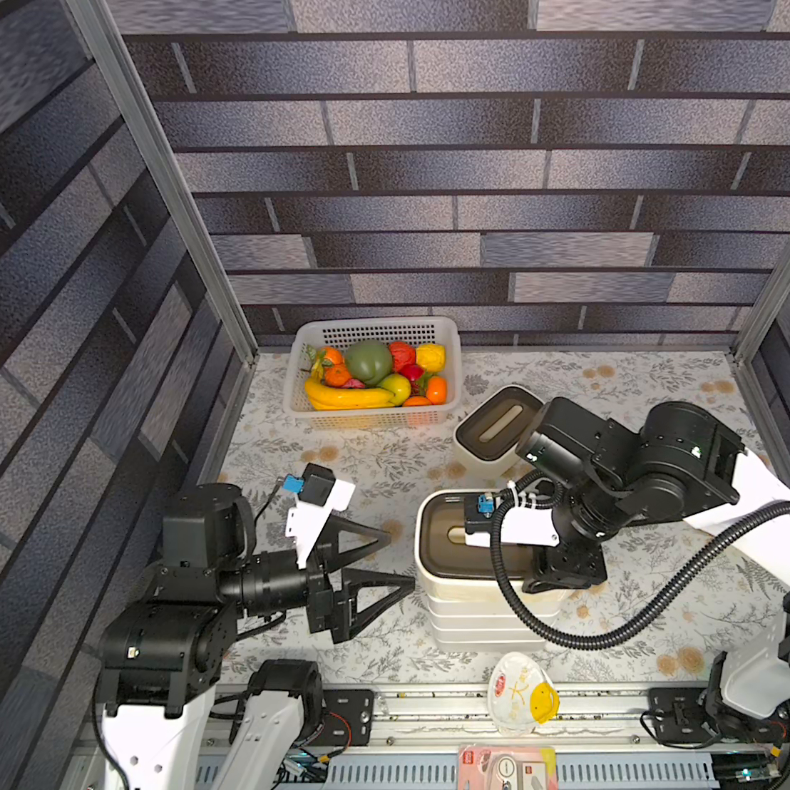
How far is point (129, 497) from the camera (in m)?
0.842
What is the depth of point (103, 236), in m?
0.785
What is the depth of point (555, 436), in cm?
43.3
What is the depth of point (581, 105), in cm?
86.9
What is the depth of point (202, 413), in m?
1.080
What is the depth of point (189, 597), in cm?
44.3
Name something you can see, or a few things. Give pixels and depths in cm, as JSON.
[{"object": "aluminium rail", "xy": [428, 728], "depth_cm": 75.2}, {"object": "yellow toy banana", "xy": [322, 396], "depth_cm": 101.4}, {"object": "yellow toy pepper", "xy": [430, 356], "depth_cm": 113.7}, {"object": "pink packaged item", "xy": [485, 774], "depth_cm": 71.1}, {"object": "orange toy fruit", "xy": [437, 388], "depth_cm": 108.9}, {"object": "white plastic fruit basket", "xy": [443, 330], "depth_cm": 115.4}]
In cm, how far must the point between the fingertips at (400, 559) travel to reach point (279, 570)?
12.6
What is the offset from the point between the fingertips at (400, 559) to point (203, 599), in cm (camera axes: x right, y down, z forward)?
-15.3, -0.1, -11.5
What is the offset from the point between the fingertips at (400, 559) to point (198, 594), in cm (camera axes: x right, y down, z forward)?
-15.7, -0.6, -11.6
